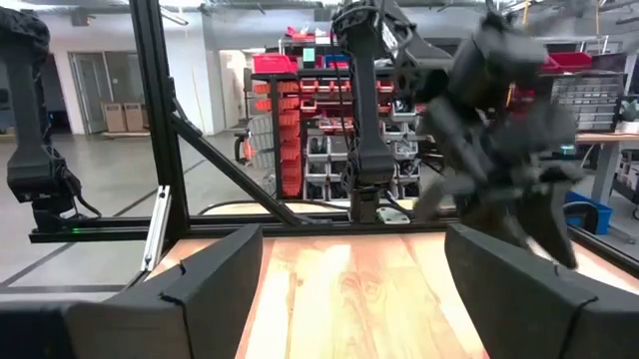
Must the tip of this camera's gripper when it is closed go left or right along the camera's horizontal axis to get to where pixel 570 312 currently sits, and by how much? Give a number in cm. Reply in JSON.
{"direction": "right", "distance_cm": 3.5}

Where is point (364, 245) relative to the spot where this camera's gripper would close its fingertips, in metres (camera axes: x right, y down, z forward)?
(0.066, 0.096, 0.443)

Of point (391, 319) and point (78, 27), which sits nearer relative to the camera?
point (391, 319)

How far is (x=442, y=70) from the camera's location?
1.126 feet

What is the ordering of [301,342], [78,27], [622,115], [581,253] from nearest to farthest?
[301,342] → [581,253] → [622,115] → [78,27]

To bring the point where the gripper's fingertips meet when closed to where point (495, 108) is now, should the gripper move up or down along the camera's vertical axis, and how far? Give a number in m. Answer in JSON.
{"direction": "up", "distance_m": 0.087}

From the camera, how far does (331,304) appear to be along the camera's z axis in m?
0.403

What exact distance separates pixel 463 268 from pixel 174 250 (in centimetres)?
54.4

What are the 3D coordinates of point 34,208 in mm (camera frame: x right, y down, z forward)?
(-524, 54, 578)

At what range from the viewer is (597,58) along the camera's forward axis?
335.1 centimetres

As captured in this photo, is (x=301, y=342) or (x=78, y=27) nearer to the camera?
(x=301, y=342)

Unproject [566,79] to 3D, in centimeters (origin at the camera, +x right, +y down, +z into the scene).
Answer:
(155.5, -63.4, 200.0)

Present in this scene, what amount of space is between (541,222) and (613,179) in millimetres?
3282

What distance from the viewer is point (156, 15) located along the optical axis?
1.661 feet

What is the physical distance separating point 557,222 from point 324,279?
29.0 centimetres

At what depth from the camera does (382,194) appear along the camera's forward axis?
0.613m

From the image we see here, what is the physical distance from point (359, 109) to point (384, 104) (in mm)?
1555

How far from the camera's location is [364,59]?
538mm

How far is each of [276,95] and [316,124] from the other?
14.29 inches

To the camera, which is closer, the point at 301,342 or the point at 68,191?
the point at 301,342

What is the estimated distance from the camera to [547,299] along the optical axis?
63 millimetres

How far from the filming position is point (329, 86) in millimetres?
2363

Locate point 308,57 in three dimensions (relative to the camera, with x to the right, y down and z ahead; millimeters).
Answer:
(-100, -964, 2520)

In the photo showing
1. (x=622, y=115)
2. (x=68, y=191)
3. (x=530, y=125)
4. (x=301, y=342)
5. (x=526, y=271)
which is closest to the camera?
(x=526, y=271)

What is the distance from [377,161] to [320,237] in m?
0.172

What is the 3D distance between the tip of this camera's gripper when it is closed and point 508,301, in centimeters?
5.0

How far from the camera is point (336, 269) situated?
481 millimetres
